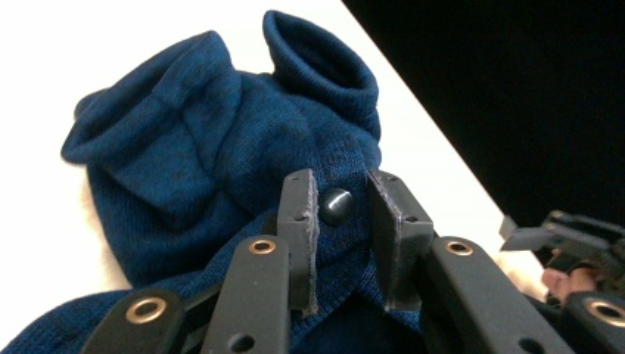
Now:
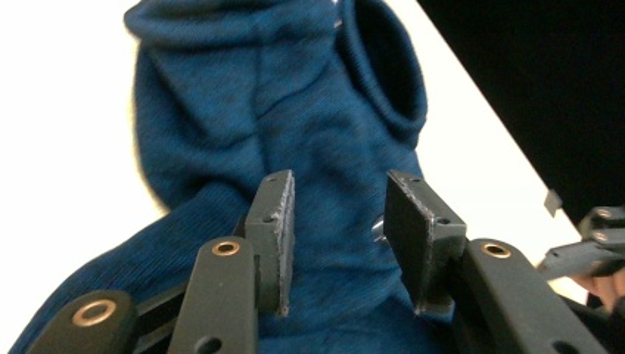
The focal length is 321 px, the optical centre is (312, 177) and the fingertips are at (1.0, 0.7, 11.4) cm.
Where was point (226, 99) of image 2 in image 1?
[175, 176]
